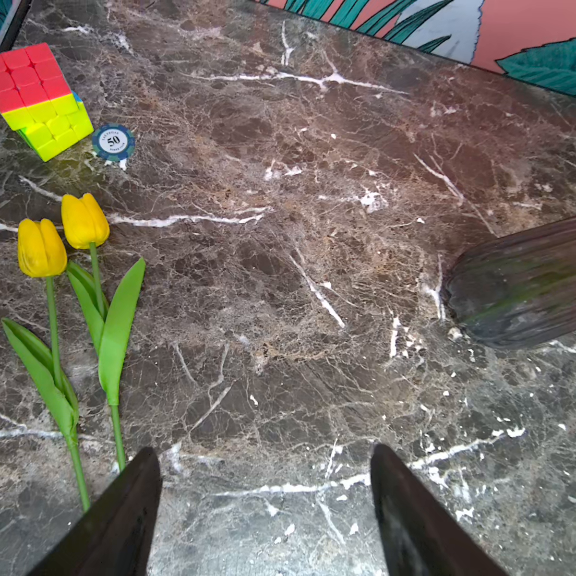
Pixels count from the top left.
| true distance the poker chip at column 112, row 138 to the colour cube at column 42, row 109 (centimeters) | 6.5 |
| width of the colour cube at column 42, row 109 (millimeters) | 56 |
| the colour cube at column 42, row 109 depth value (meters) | 0.266 |
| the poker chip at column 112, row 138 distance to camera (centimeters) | 32.3 |
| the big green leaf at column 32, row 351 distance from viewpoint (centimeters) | 25.3 |
